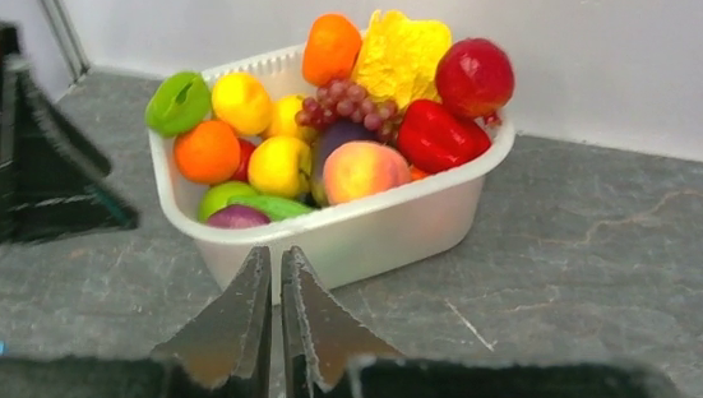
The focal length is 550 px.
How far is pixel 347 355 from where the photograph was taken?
0.08 metres

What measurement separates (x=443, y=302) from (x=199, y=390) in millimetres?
555

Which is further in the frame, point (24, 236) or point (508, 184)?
point (508, 184)

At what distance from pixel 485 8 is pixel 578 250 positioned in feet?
1.00

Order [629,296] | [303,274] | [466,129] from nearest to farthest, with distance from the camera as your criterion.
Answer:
[303,274], [466,129], [629,296]

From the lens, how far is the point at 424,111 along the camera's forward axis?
1.830ft

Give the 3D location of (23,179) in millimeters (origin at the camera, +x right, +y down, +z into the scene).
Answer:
(-174, -10, 273)

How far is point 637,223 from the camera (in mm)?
641

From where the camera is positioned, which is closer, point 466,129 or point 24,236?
point 24,236

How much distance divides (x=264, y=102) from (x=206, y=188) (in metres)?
0.12

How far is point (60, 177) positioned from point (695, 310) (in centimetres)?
56.8

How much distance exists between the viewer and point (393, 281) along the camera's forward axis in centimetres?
59.5

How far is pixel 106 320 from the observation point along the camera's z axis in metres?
0.57

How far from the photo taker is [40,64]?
92.1cm

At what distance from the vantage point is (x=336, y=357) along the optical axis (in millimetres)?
77

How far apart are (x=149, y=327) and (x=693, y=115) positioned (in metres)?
0.67

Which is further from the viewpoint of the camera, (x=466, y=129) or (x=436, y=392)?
(x=466, y=129)

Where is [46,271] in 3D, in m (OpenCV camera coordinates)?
(-0.365, 0.087, 0.620)

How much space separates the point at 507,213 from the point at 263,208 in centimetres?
28.9

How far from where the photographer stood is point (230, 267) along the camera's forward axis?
1.671ft

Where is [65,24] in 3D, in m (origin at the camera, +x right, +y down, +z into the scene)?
(-0.515, -0.315, 0.933)

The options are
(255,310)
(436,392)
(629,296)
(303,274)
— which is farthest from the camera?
(629,296)

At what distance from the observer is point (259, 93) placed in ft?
2.01
